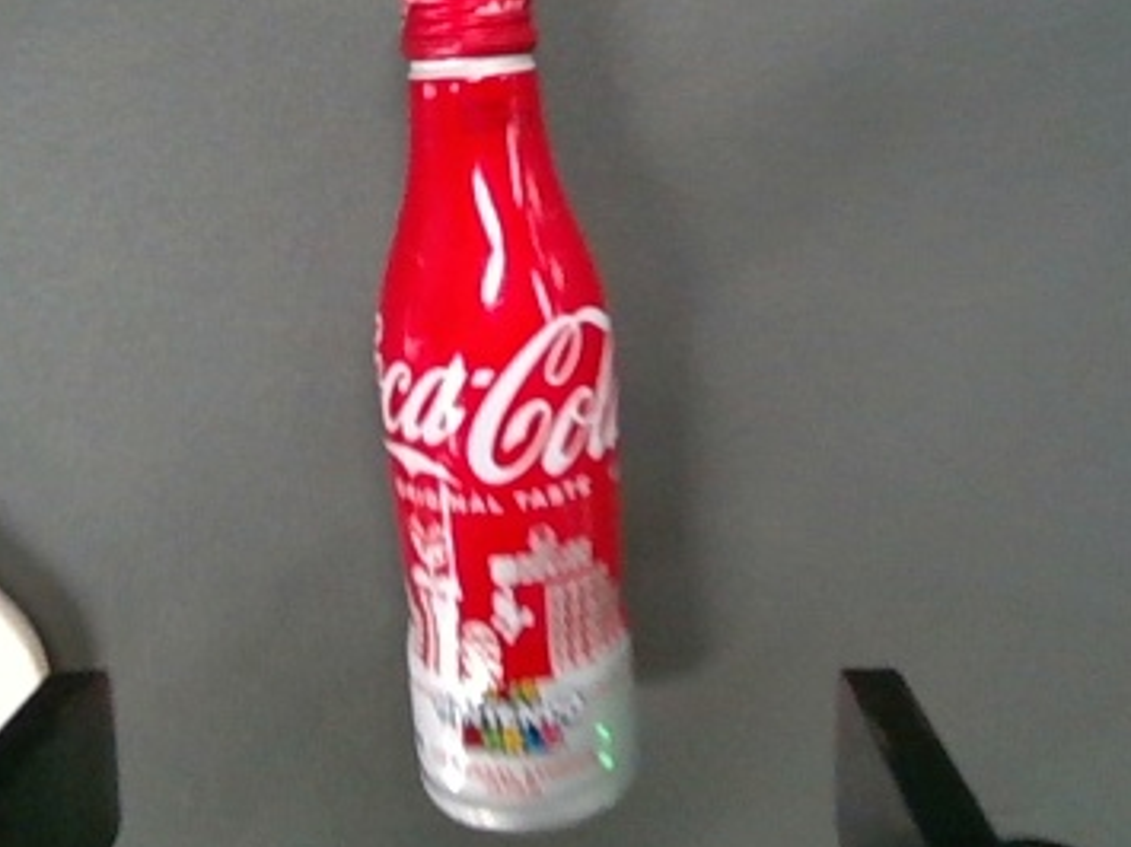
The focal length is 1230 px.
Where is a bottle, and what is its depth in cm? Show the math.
Pixel: (495, 326)
Endpoints: (382, 407), (617, 391)
Apparent size = sqrt((617 - 382)^2 + (407 - 391)^2) = 236 px
Actual size ≈ 4.9 cm
Depth = focal length * actual size / apparent size = 1230 * 4.9 / 236 = 25.5 cm
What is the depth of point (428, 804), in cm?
32.3
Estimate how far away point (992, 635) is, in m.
0.313
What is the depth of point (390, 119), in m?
0.286
